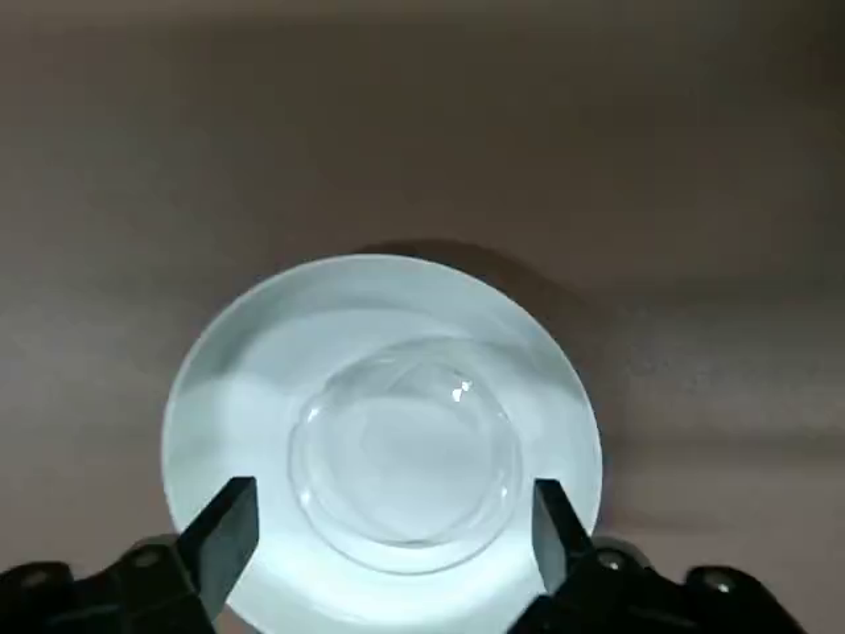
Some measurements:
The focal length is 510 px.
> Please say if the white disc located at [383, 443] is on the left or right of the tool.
Left, I think.
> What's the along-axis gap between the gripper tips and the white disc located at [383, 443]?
Around 73 millimetres to go.
